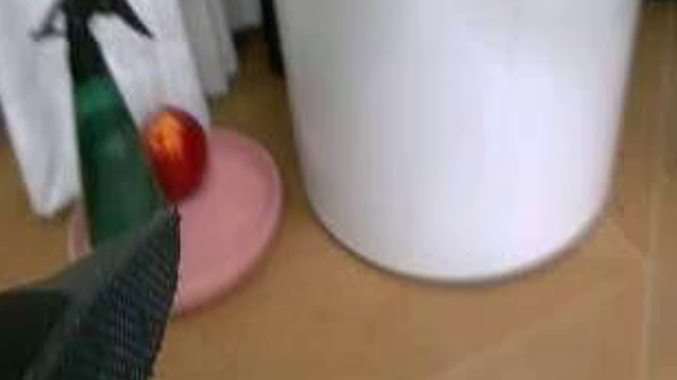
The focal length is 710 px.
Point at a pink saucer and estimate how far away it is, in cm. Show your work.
Position in the image: (229, 218)
Endpoints: (224, 291), (234, 131)
Size in the image = √((234 − 224)² + (291 − 131)²) = 160 px
Real size ≈ 17.0 cm
Distance = focal length × real size ÷ size in the image = 710 × 17.0 ÷ 160 = 75.4 cm
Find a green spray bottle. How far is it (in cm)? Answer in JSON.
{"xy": [121, 196], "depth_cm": 66.0}
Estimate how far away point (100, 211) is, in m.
0.661
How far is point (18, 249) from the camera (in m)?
0.747
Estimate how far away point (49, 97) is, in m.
0.719
